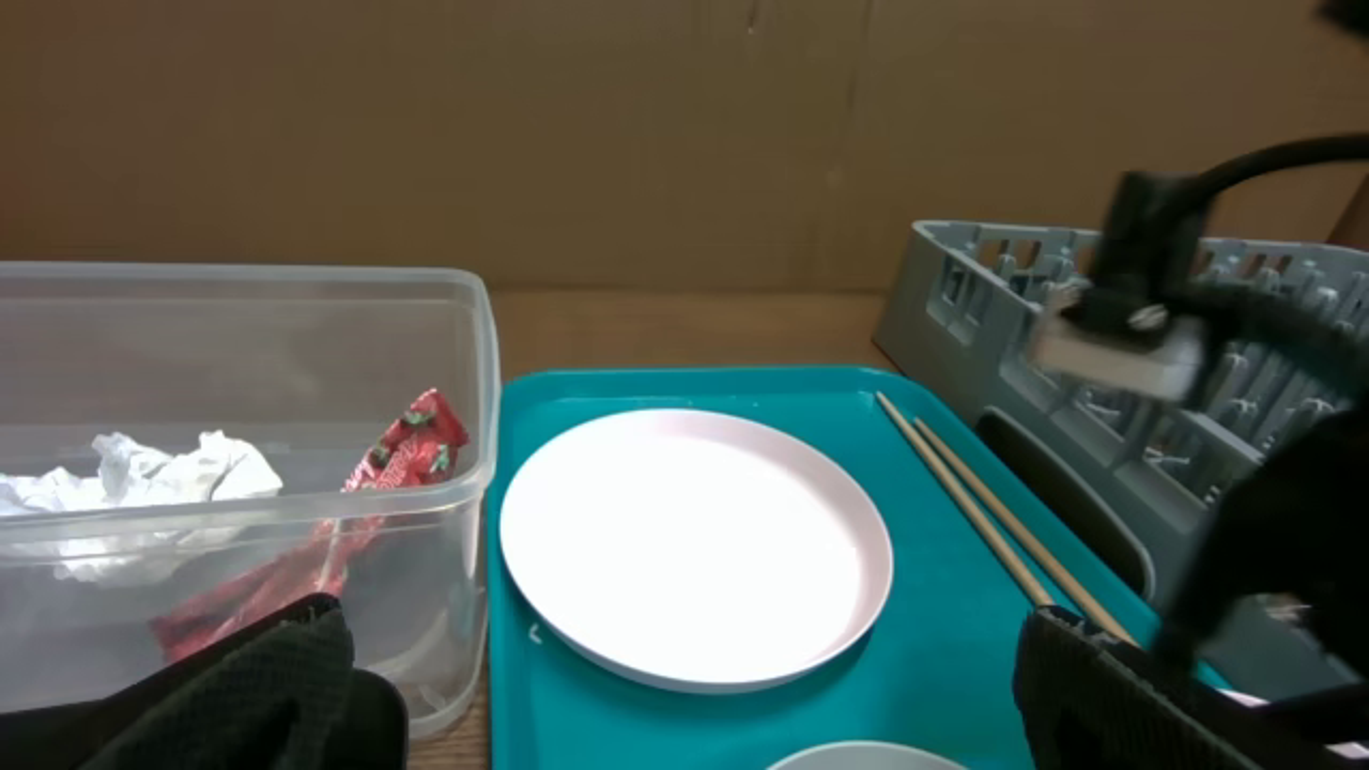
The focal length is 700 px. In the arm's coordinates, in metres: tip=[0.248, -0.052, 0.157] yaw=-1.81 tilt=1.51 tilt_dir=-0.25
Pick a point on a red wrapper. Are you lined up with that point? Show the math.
Red wrapper: pixel (411, 458)
Spot straight below the gripper: below the picture
Offset right in the picture ≈ -0.102 m
Offset up in the picture ≈ 0.175 m
Picture right, in the arm's axes = (cos(yaw), sin(yaw)) = (cos(-1.81), sin(-1.81)) = (-0.237, -0.972)
Picture up, in the arm's axes = (-sin(yaw), cos(yaw)) = (0.972, -0.237)
Move = offset right × picture right + offset up × picture up = -0.102 × (-0.237, -0.972) + 0.175 × (0.972, -0.237) = (0.194, 0.058) m
Goal = tip + move = (0.248, -0.052) + (0.194, 0.058) = (0.442, 0.006) m
Distance to move = √(0.194² + 0.058²) = 0.202 m
Lined up (within 0.02 m)? 0.202 ≥ 0.02, so no
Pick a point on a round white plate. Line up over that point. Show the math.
Round white plate: pixel (696, 535)
Spot straight below the gripper: below the picture
Offset right in the picture ≈ 0.026 m
Offset up in the picture ≈ 0.200 m
Picture right, in the arm's axes = (cos(yaw), sin(yaw)) = (cos(-1.81), sin(-1.81)) = (-0.237, -0.972)
Picture up, in the arm's axes = (-sin(yaw), cos(yaw)) = (0.972, -0.237)
Move = offset right × picture right + offset up × picture up = 0.026 × (-0.237, -0.972) + 0.200 × (0.972, -0.237) = (0.188, -0.073) m
Goal = tip + move = (0.248, -0.052) + (0.188, -0.073) = (0.436, -0.125) m
Distance to move = √(0.188² + (-0.073)²) = 0.202 m
Already lined up (within 0.02 m)? 0.202 ≥ 0.02, so no
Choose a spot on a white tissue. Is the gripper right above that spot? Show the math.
White tissue: pixel (225, 471)
Spot straight below the gripper: below the picture
Offset right in the picture ≈ -0.185 m
Offset up in the picture ≈ 0.177 m
Picture right, in the arm's axes = (cos(yaw), sin(yaw)) = (cos(-1.81), sin(-1.81)) = (-0.237, -0.972)
Picture up, in the arm's axes = (-sin(yaw), cos(yaw)) = (0.972, -0.237)
Move = offset right × picture right + offset up × picture up = -0.185 × (-0.237, -0.972) + 0.177 × (0.972, -0.237) = (0.216, 0.138) m
Goal = tip + move = (0.248, -0.052) + (0.216, 0.138) = (0.464, 0.086) m
Distance to move = √(0.216² + 0.138²) = 0.256 m
Lined up (within 0.02 m)? 0.256 ≥ 0.02, so no
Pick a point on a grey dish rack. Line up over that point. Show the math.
Grey dish rack: pixel (1158, 456)
Spot straight below the gripper: below the picture
Offset right in the picture ≈ 0.251 m
Offset up in the picture ≈ 0.217 m
Picture right, in the arm's axes = (cos(yaw), sin(yaw)) = (cos(-1.81), sin(-1.81)) = (-0.237, -0.972)
Picture up, in the arm's axes = (-sin(yaw), cos(yaw)) = (0.972, -0.237)
Move = offset right × picture right + offset up × picture up = 0.251 × (-0.237, -0.972) + 0.217 × (0.972, -0.237) = (0.151, -0.295) m
Goal = tip + move = (0.248, -0.052) + (0.151, -0.295) = (0.399, -0.347) m
Distance to move = √(0.151² + (-0.295)²) = 0.331 m
Already lined up (within 0.02 m)? 0.331 ≥ 0.02, so no
